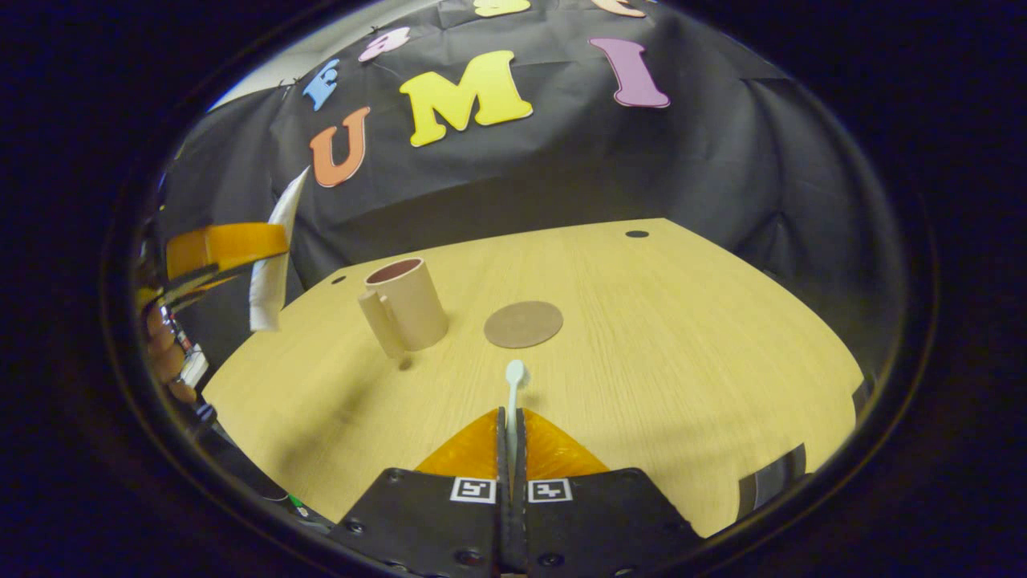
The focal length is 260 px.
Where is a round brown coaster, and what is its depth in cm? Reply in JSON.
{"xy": [522, 323], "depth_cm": 29.4}
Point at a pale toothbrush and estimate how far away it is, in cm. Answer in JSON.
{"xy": [513, 381], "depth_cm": 15.5}
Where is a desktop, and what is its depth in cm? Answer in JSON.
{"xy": [682, 337], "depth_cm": 21.4}
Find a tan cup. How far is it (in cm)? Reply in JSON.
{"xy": [406, 306], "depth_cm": 25.4}
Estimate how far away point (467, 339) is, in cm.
28.6
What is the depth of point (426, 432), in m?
0.172
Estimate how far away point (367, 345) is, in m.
0.305
